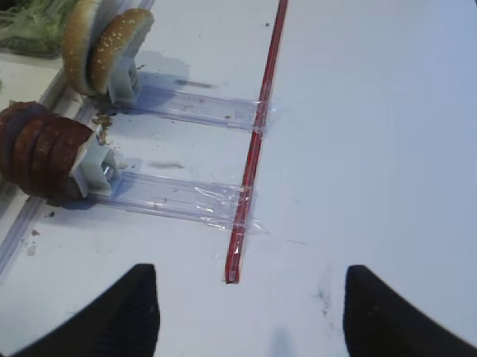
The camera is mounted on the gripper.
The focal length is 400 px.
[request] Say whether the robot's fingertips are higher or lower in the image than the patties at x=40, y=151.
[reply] lower
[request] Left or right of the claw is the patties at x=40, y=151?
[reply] left
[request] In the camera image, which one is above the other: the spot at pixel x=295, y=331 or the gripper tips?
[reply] the gripper tips
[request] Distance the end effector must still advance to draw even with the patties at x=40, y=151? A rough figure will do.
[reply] roughly 18 cm
